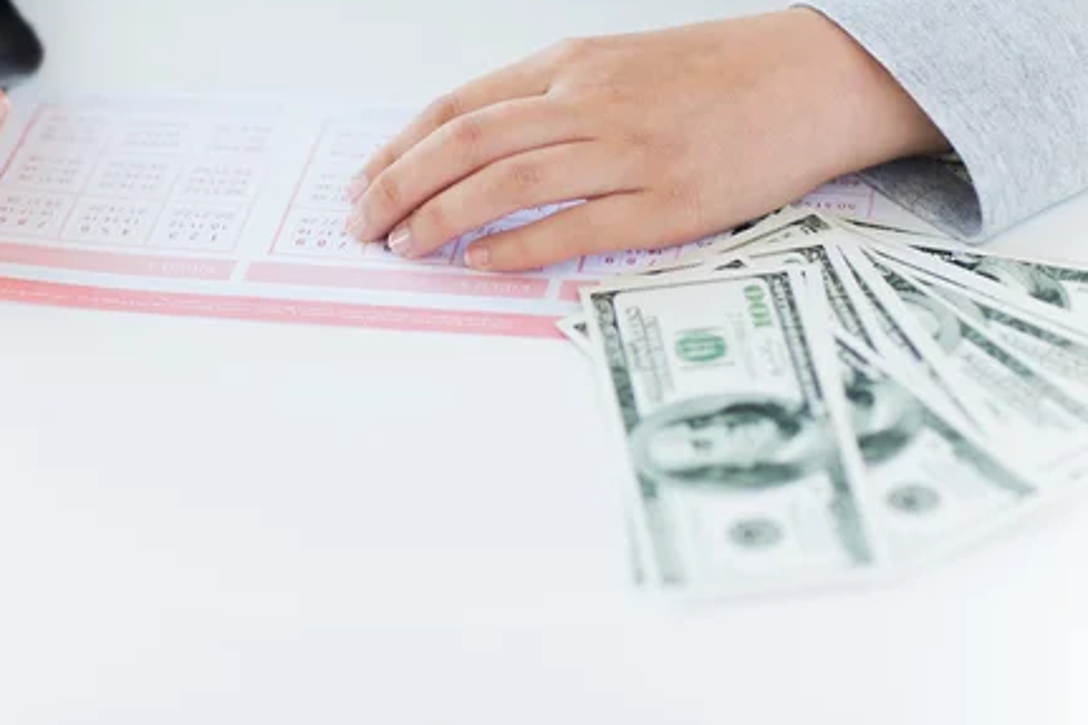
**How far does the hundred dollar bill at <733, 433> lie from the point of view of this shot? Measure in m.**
0.696 meters

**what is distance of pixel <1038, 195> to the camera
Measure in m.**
0.769 meters

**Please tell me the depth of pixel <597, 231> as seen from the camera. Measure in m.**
0.759 meters

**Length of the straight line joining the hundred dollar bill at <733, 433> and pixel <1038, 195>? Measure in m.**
0.147 meters

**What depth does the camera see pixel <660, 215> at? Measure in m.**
0.762 meters

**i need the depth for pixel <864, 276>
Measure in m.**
0.748 meters

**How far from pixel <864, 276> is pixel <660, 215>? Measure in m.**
0.065 meters

